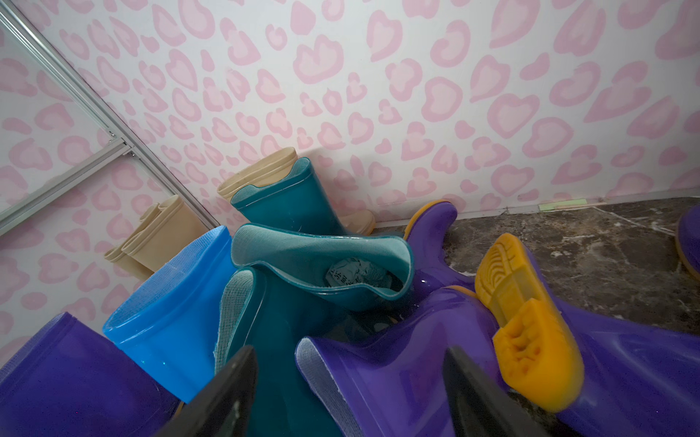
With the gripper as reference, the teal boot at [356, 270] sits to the right.
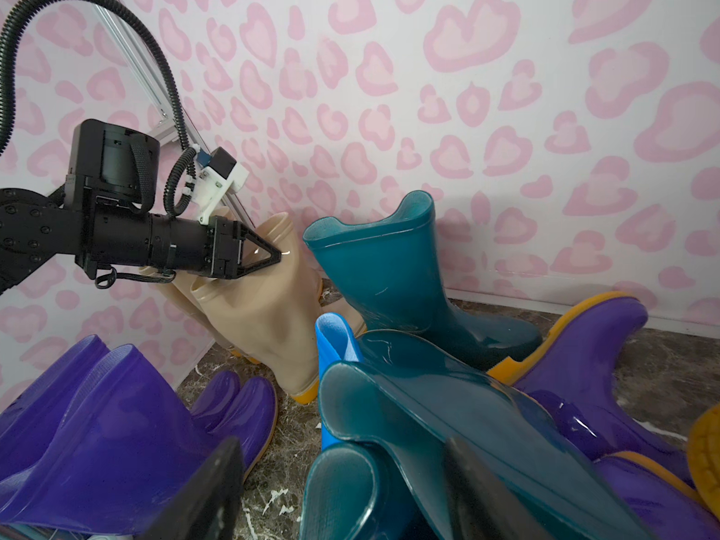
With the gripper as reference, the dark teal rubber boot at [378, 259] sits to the right.
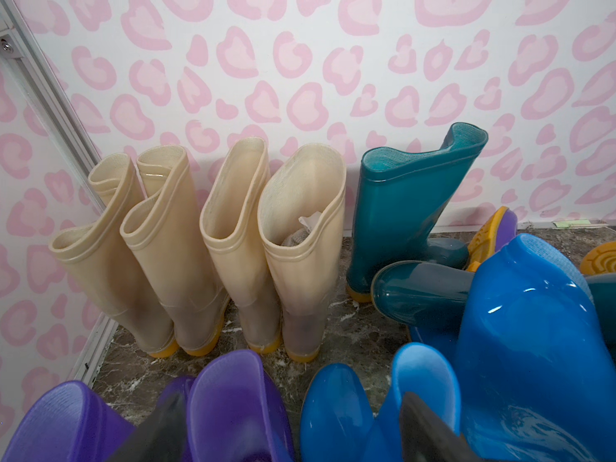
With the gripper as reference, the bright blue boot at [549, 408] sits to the right.
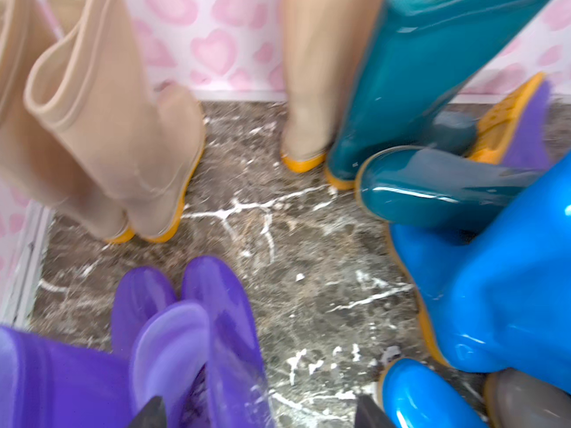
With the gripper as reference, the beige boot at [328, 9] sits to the right.
